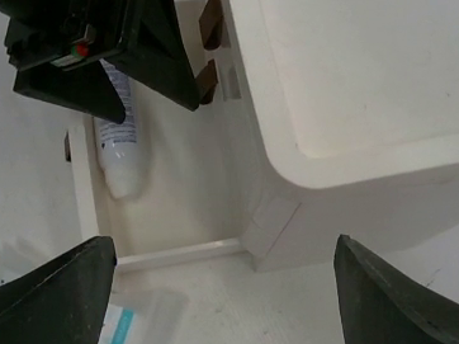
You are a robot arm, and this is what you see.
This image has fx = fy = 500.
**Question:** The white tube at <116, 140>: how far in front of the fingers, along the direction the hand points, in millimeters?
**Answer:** about 232 millimeters

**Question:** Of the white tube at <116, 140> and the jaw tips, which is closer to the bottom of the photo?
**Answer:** the jaw tips

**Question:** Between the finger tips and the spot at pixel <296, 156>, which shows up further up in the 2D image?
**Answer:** the spot at pixel <296, 156>

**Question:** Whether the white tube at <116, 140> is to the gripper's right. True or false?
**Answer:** false

